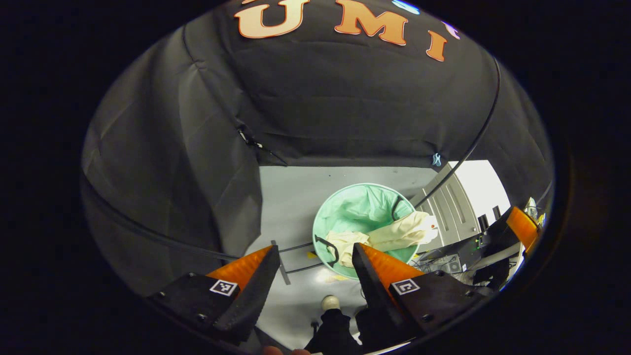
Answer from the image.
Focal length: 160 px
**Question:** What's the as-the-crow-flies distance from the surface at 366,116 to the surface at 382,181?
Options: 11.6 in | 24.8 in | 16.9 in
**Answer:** 24.8 in

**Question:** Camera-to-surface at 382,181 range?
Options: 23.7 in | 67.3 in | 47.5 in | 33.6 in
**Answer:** 47.5 in

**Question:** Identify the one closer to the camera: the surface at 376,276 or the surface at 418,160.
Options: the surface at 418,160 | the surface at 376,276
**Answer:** the surface at 376,276

